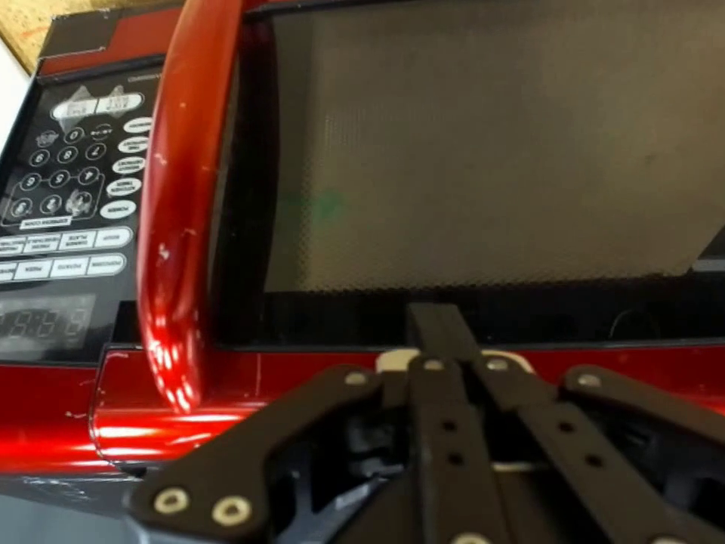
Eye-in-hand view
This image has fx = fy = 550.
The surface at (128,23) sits 315 millimeters from the camera.
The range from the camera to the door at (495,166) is 212 millimeters.
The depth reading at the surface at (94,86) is 293 millimeters.
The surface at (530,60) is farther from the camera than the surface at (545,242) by 34 millimeters.
